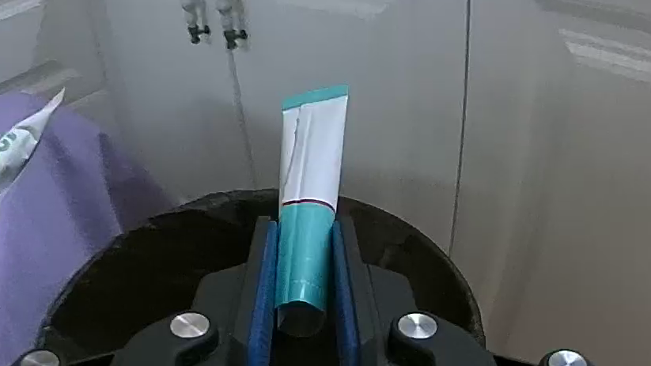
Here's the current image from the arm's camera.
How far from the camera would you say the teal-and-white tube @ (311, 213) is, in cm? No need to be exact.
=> Around 12 centimetres
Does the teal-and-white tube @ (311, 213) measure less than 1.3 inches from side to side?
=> Yes
